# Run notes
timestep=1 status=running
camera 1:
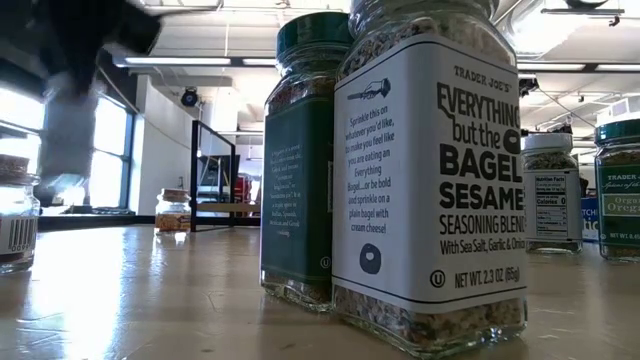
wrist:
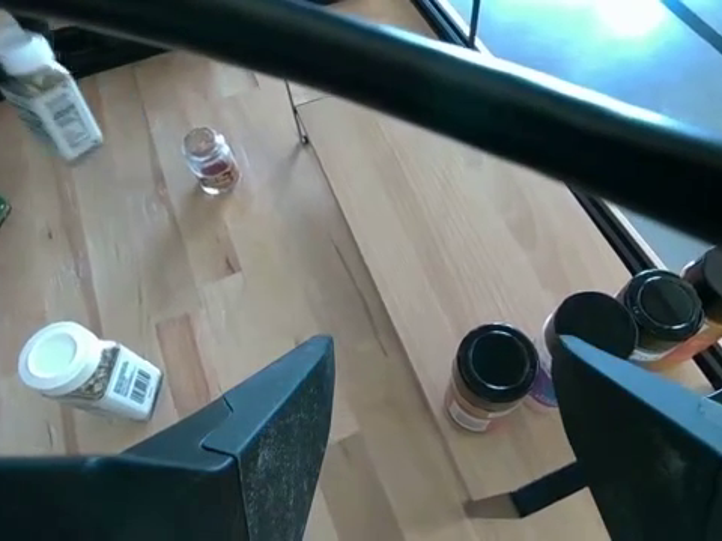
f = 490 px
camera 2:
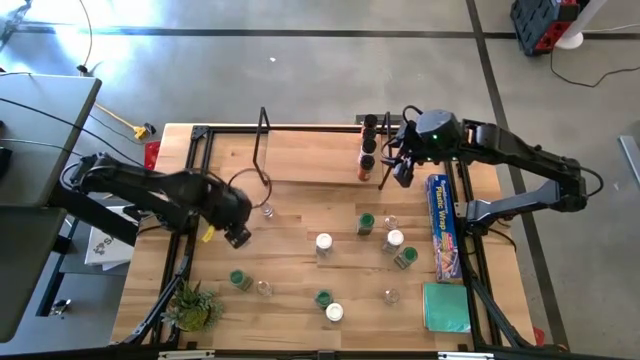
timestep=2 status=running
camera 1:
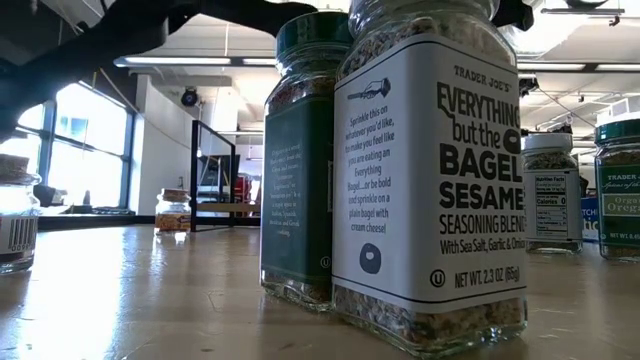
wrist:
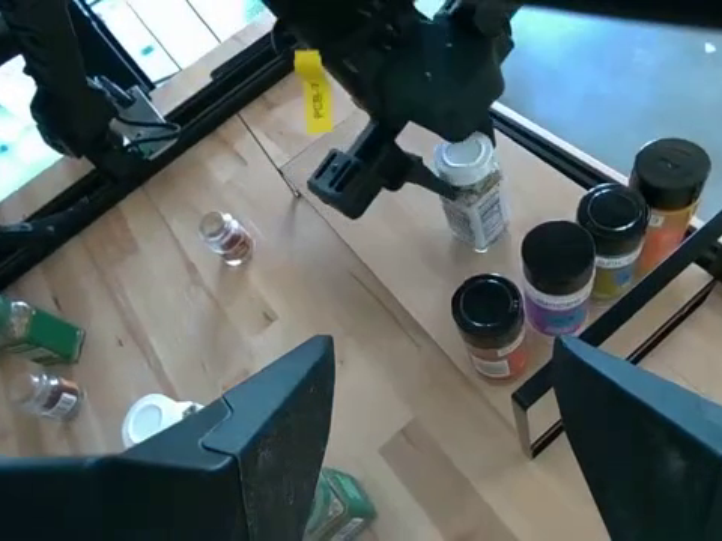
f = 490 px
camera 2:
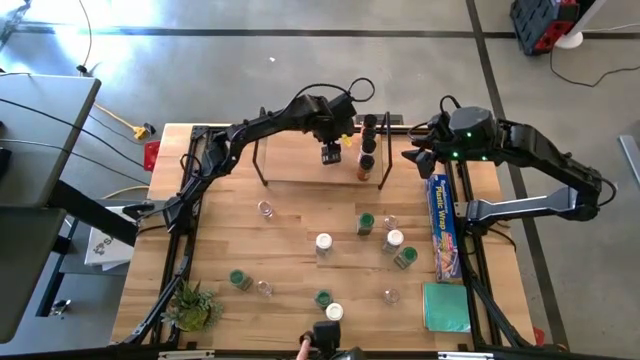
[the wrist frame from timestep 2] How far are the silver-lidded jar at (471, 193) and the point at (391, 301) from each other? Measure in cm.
16.4
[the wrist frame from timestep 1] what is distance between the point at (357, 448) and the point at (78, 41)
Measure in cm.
58.1
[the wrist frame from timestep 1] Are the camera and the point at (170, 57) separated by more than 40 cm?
Yes
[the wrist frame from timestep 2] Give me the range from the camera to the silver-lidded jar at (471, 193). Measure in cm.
36.9
